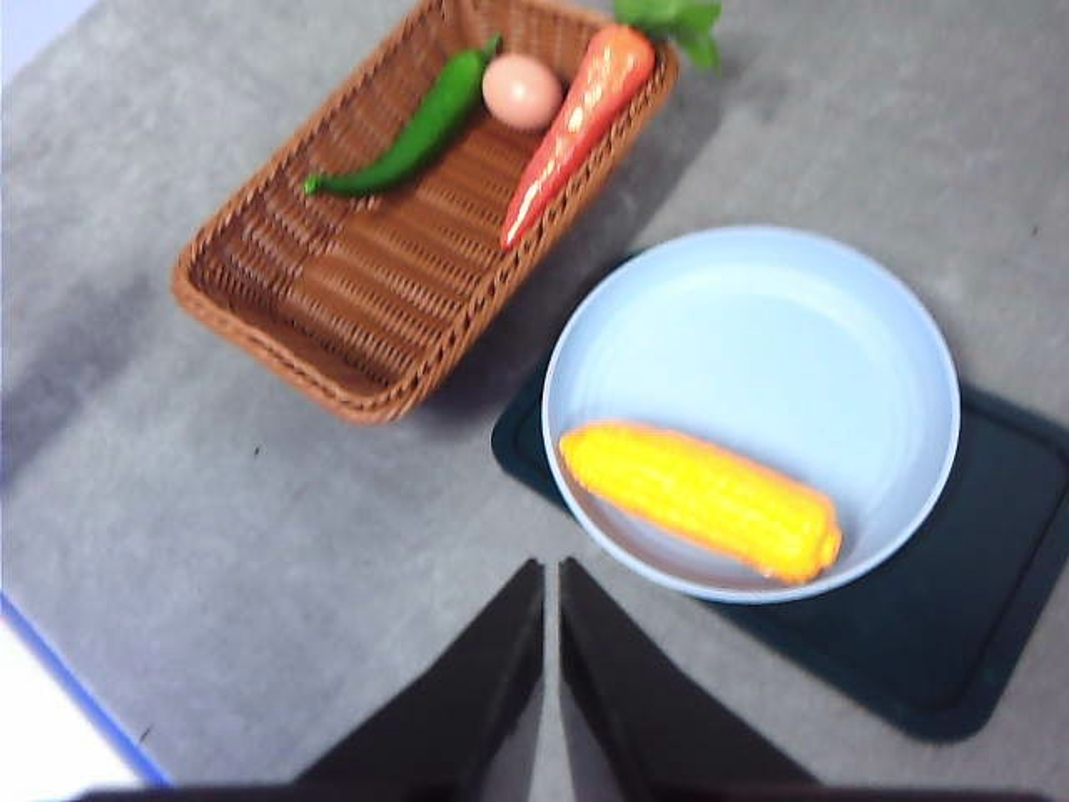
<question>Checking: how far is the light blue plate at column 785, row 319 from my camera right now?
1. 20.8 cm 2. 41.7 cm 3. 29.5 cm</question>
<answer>2</answer>
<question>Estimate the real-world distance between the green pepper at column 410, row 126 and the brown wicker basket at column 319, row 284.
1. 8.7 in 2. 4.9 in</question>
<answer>2</answer>
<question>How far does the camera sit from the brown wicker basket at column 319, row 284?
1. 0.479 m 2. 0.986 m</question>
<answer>1</answer>
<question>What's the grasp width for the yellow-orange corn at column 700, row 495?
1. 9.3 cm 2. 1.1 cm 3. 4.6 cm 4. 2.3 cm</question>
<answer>3</answer>
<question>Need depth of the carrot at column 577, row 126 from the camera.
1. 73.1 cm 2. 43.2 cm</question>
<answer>2</answer>
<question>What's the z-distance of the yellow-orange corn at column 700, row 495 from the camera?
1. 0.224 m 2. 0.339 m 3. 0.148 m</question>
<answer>2</answer>
